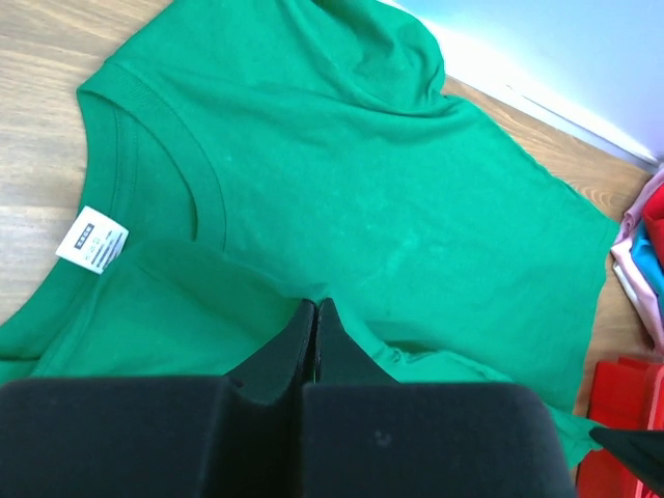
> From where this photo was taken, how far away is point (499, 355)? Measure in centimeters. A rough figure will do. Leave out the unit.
45
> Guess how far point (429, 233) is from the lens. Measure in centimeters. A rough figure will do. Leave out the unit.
38
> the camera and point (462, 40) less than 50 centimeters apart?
Yes
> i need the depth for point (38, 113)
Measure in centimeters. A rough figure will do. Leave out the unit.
22
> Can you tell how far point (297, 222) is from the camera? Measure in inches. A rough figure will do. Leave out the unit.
12
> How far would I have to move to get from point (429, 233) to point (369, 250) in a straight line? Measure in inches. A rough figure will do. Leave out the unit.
3
